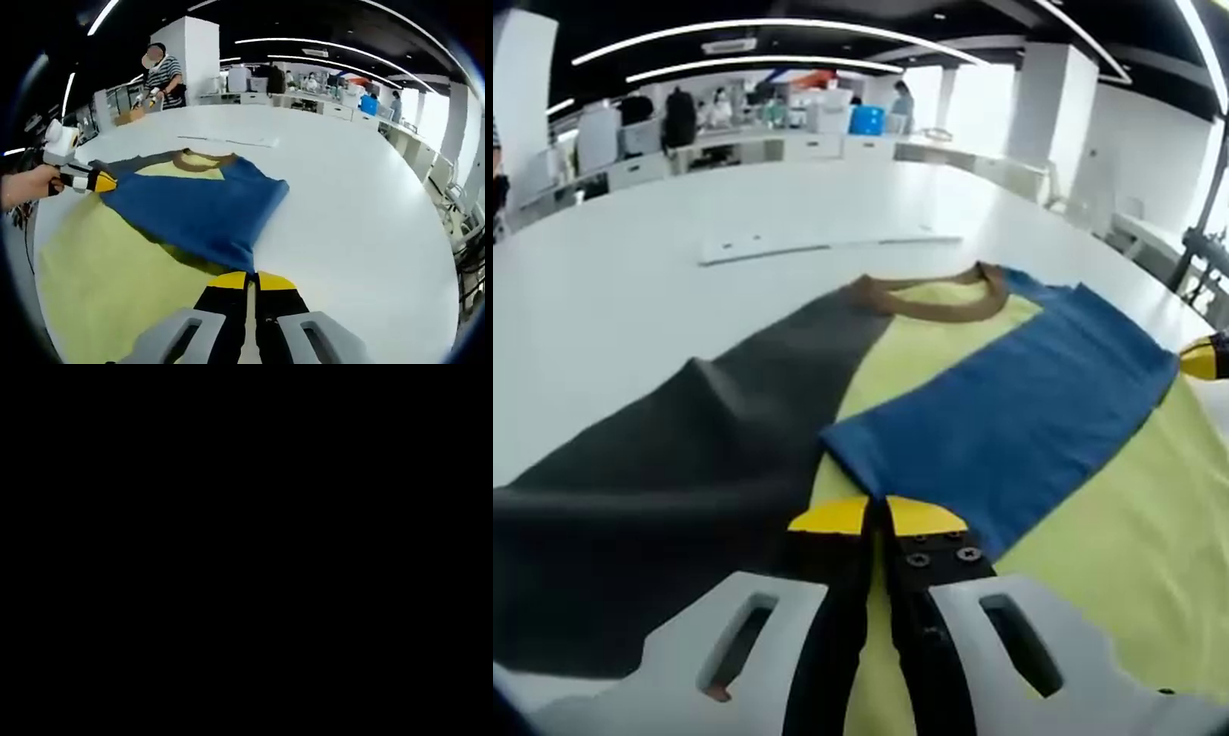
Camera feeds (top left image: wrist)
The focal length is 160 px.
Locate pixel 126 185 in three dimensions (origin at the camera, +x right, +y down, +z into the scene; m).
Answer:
(-0.216, -0.017, 0.221)

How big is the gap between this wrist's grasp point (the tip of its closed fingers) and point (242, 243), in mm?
24

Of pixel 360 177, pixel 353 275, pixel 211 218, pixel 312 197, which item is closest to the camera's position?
pixel 353 275

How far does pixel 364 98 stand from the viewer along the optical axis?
1.43 meters

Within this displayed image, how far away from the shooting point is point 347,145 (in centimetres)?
36.5

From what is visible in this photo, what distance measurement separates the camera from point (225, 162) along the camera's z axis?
0.27 metres

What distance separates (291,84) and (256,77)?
10.508ft

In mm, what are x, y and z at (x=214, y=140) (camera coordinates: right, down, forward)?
(-89, -142, 387)

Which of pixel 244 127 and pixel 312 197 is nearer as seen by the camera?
pixel 312 197

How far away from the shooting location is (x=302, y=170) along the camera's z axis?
262 mm

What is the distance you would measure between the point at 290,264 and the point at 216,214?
9.2cm

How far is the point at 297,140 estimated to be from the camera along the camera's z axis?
0.38 metres

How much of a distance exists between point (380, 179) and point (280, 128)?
0.32 m

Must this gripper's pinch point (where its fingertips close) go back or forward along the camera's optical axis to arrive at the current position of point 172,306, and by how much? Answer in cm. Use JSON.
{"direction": "back", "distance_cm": 3.1}

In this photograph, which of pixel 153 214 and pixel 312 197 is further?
pixel 312 197

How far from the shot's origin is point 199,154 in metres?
0.31

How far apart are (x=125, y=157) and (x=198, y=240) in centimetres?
39.9

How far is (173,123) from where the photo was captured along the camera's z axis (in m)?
0.59

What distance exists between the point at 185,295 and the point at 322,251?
13.1 centimetres

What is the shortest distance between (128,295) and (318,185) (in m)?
0.28

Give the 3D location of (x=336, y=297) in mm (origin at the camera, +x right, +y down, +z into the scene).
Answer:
(73, 85, 99)

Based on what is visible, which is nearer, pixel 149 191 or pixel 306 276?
pixel 306 276

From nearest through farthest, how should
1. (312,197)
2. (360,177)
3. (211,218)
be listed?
(211,218) → (312,197) → (360,177)

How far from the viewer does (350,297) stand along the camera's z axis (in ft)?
0.32

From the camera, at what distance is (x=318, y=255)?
13.4 cm

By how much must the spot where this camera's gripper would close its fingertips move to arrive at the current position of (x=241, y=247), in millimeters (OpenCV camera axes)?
(-18, -11, 6)

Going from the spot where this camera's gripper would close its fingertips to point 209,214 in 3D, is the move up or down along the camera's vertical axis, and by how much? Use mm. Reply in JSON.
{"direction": "up", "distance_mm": 35}
